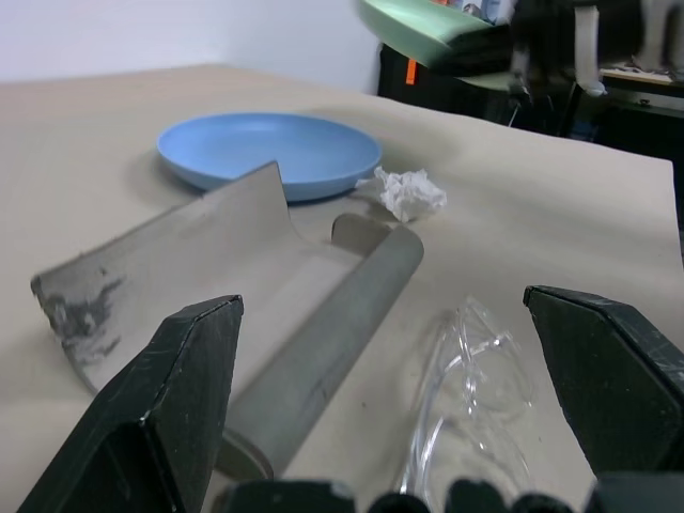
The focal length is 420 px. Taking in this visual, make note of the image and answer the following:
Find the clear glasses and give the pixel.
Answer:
(470, 369)

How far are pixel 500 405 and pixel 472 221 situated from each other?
0.557 feet

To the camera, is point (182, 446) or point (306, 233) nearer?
point (182, 446)

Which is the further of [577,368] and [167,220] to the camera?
[167,220]

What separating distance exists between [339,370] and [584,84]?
0.702ft

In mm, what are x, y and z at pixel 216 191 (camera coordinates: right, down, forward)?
(-58, -30, 193)

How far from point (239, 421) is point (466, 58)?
260 mm

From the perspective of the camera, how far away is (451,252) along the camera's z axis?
0.27 meters

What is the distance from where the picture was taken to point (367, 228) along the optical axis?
23.2cm

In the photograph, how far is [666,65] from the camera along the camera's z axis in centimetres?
22.8

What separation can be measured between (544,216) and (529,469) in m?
0.24

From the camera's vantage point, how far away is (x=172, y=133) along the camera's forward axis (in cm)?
35.2

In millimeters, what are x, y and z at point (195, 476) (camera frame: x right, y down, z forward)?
(-24, 36, 68)

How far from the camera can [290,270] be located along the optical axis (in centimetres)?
22.9

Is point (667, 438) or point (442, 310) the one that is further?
point (442, 310)

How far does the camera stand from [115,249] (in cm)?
14.8

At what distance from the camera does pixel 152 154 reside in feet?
1.20

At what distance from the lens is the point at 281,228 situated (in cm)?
24.6
